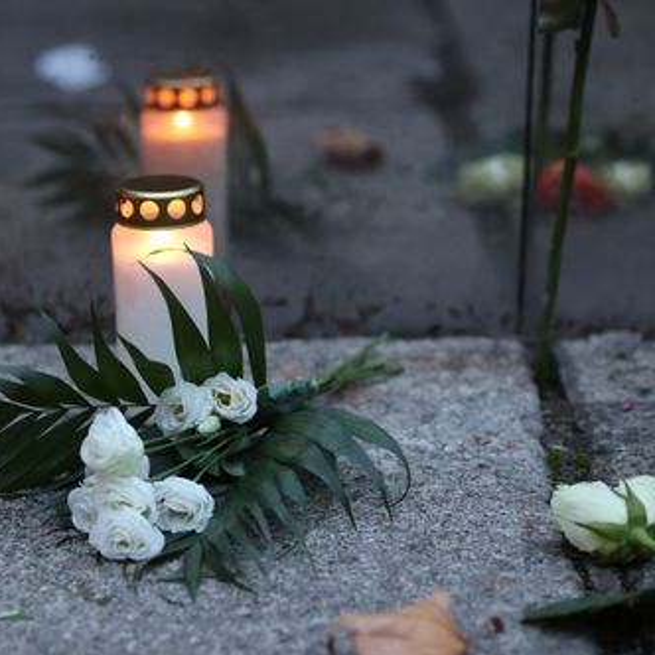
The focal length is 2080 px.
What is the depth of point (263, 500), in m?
1.340
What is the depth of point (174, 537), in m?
1.338
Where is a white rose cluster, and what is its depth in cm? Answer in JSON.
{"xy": [131, 496], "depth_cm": 131.8}
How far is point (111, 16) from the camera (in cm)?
176.5
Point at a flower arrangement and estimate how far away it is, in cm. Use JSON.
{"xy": [166, 440], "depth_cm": 139.5}
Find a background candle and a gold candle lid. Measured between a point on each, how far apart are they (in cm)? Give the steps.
Background candle: at (162, 253), depth ≈ 145.2 cm
Gold candle lid: at (160, 202), depth ≈ 143.8 cm
Gap in the image plane ≈ 3.5 cm
Depth gap = 145.2 − 143.8 = 1.4 cm
Distance = √(gap in the image plane² + depth gap²) = √(3.5² + 1.4²) = 3.8 cm
